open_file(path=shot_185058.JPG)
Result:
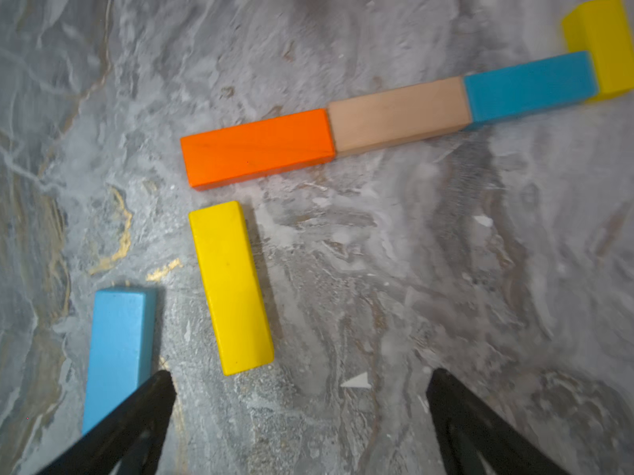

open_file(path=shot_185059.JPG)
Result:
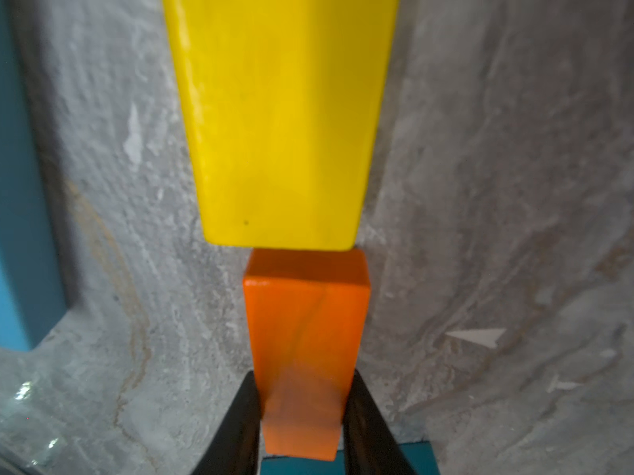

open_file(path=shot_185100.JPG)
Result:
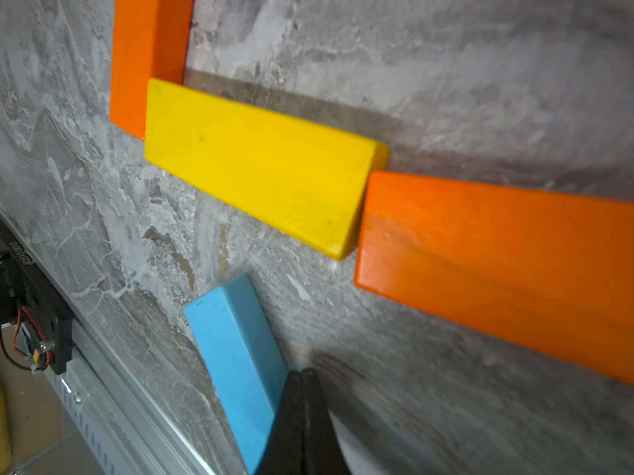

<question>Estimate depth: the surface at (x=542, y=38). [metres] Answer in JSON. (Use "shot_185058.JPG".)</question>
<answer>{"estimate_m": 0.198}</answer>
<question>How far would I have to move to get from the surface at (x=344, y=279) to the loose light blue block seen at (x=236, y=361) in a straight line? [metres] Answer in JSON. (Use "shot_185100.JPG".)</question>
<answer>{"estimate_m": 0.047}</answer>
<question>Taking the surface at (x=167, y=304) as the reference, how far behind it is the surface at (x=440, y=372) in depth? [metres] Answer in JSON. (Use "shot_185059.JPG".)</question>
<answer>{"estimate_m": 0.023}</answer>
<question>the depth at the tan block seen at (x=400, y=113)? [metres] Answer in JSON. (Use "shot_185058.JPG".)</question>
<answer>{"estimate_m": 0.167}</answer>
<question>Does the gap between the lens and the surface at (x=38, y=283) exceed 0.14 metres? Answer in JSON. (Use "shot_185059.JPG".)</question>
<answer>{"estimate": false}</answer>
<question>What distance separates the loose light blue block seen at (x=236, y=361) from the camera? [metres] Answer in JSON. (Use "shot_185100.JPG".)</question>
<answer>{"estimate_m": 0.092}</answer>
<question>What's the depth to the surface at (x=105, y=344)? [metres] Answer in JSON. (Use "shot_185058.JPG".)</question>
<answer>{"estimate_m": 0.141}</answer>
